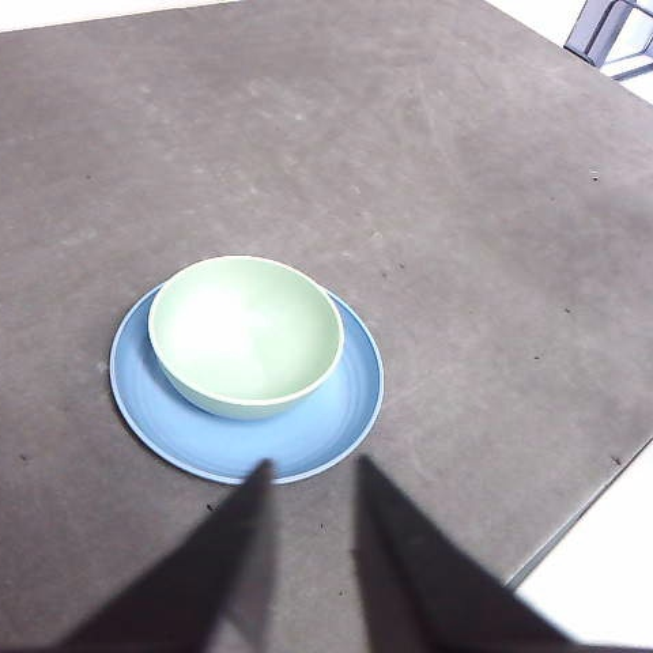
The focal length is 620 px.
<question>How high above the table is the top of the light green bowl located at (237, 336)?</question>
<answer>Approx. 2.1 in.</answer>
